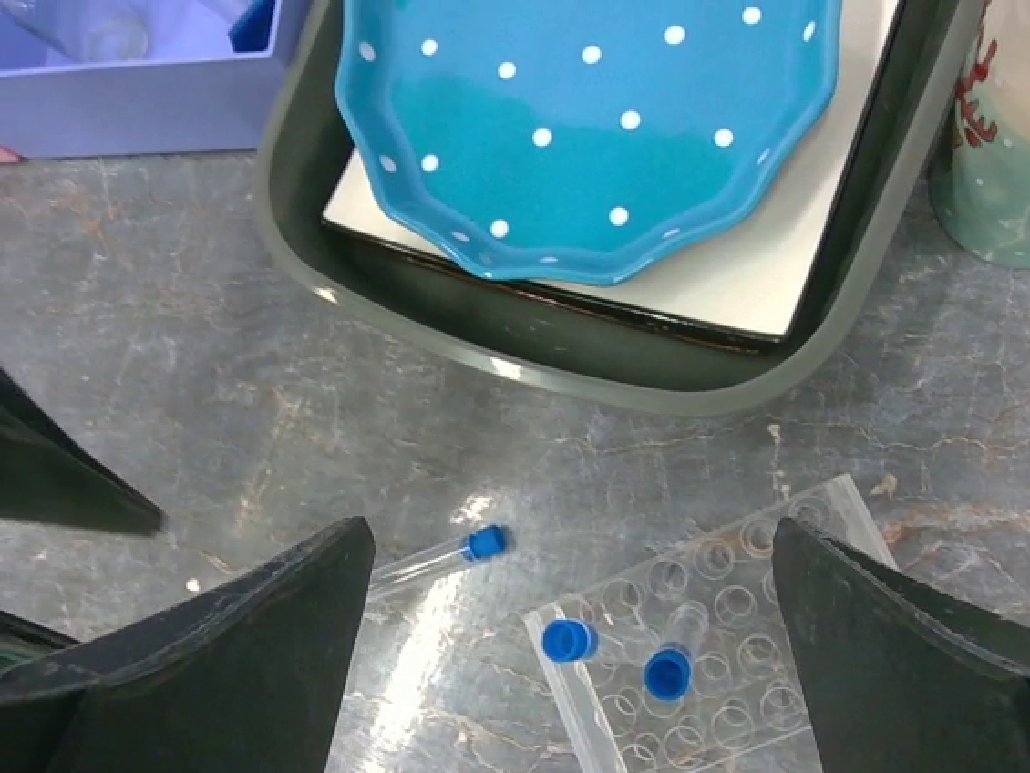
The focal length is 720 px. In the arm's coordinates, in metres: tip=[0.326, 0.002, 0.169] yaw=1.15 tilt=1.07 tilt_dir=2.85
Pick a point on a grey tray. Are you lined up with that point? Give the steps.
Grey tray: pixel (520, 336)
Where the gripper would land if it went straight down: (659, 556)
Offset right in the picture ≈ -0.058 m
Offset up in the picture ≈ 0.097 m
Picture right, in the arm's axes = (cos(yaw), sin(yaw)) = (cos(1.15), sin(1.15)) = (0.408, 0.913)
Picture up, in the arm's axes = (-sin(yaw), cos(yaw)) = (-0.913, 0.408)
Move = offset right * picture right + offset up * picture up = -0.058 * (0.408, 0.913) + 0.097 * (-0.913, 0.408) = (-0.112, -0.013) m
Goal = tip + move = (0.326, 0.002) + (-0.112, -0.013) = (0.214, -0.011) m
Length of the move = sqrt((-0.112)^2 + (-0.013)^2) = 0.113 m
Lined up (within 0.02 m)? 0.113 >= 0.02, so no
